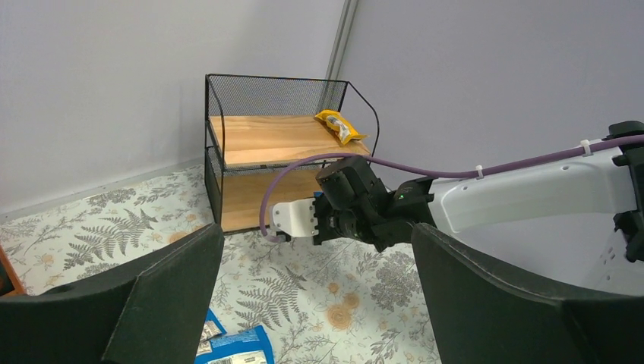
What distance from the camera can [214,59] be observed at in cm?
66.8

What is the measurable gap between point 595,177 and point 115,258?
0.650 m

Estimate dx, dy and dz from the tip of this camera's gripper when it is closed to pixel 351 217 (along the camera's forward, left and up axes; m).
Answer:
(0.292, -0.039, -0.024)

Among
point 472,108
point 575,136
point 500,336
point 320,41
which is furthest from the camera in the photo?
point 320,41

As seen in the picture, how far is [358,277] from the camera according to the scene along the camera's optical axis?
0.622 metres

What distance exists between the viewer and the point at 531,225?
2.357ft

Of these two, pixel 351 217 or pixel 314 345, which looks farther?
pixel 314 345

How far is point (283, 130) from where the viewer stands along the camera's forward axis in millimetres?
639

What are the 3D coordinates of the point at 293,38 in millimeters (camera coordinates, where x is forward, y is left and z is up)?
(783, 73, 355)

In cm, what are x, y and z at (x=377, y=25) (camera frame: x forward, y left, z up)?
(81.5, -13.4, 40.3)

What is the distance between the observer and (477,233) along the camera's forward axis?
2.658 feet

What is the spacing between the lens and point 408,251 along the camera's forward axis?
2.323ft

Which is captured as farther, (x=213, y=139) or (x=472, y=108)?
(x=472, y=108)

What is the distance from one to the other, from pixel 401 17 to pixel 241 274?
670 millimetres

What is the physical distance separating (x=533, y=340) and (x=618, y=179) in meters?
0.312

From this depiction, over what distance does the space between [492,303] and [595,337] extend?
0.093 feet

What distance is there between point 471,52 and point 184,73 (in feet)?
1.951

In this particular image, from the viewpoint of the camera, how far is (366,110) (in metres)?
0.923

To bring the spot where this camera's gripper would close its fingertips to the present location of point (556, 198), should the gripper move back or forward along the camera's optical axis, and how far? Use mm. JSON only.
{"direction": "forward", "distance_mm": 170}

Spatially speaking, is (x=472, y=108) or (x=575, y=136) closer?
(x=575, y=136)

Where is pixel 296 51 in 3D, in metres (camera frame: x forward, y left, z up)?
(0.812, 0.068, 0.334)

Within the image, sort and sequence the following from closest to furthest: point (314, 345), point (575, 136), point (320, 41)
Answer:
point (314, 345), point (575, 136), point (320, 41)

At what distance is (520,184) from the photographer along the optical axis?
12.97 inches

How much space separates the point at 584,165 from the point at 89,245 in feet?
2.254

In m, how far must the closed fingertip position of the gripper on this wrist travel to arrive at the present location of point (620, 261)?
0.356

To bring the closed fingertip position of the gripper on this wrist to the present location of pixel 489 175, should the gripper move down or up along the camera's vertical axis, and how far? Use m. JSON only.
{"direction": "up", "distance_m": 0.030}

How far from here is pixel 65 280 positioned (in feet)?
1.598
